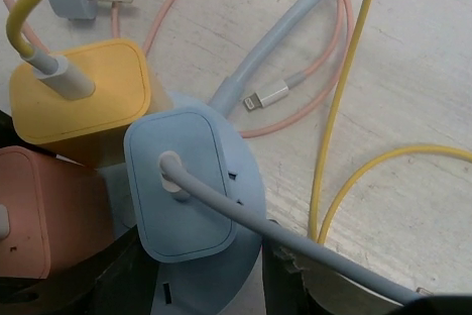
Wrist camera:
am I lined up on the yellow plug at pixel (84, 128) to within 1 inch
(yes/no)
no
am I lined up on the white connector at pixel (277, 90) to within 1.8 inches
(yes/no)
yes
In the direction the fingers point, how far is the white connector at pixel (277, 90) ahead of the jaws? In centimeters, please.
6.9 centimeters
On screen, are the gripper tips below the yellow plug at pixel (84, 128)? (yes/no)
yes
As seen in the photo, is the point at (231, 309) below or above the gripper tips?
below
